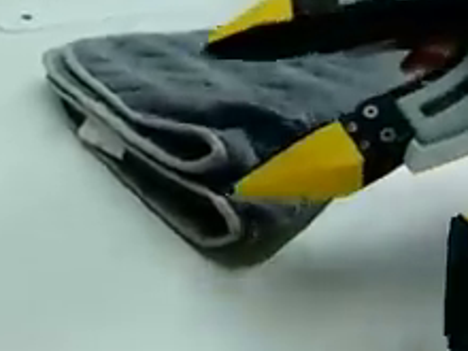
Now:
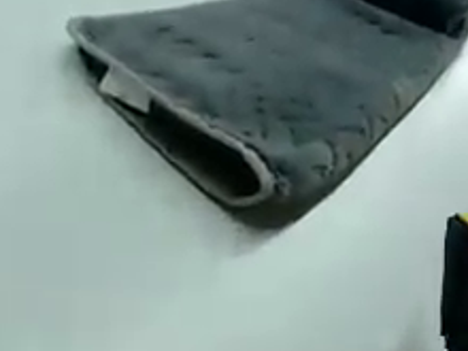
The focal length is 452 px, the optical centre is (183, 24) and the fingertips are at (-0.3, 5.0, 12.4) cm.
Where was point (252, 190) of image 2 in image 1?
[222, 232]
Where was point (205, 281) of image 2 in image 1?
[182, 316]
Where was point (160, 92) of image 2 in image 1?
[135, 135]
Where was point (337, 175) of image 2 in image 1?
[306, 216]
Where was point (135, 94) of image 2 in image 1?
[111, 143]
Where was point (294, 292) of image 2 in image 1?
[268, 325]
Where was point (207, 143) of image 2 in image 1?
[178, 189]
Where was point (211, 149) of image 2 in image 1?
[183, 195]
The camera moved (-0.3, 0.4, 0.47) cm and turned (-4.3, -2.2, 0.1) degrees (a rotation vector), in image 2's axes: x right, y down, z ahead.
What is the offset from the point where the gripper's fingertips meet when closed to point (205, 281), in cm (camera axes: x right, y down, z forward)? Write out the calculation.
In image 1: (182, 316)
Lens distortion: too large to triangulate
Depth ≈ 13.6 cm
Right of the camera ≈ 0.7 cm
Down from the camera ≈ 8.8 cm
Offset = (right, down, depth) - fingertips = (0.7, 8.8, 13.6) - (-0.3, 5.0, 12.4) = (1.0, 3.8, 1.2) cm
Would the fingertips close on that exact spot? no
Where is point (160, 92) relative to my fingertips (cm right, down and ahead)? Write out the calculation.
In image 1: (135, 135)
Lens distortion: small
Corrected for the turn = (135, 135) rotated by (4.3, 2.2, -0.1) degrees = (153, 99)
Shift in x = 153 - 160 = -7 px, too small to triangulate
Depth ≈ 20.4 cm
Right of the camera = (x - centre x) * depth / focal length = (160 - 183) * 20.4 / 452 = -1.0 cm
Down from the camera = (y - centre y) * depth / focal length = (92 - 24) * 20.4 / 452 = 3.1 cm
Offset = (right, down, depth) - fingertips = (-1.0, 3.1, 20.4) - (-0.3, 5.0, 12.4) = (-0.7, -1.9, 8.0) cm
Would the fingertips close on that exact spot? no
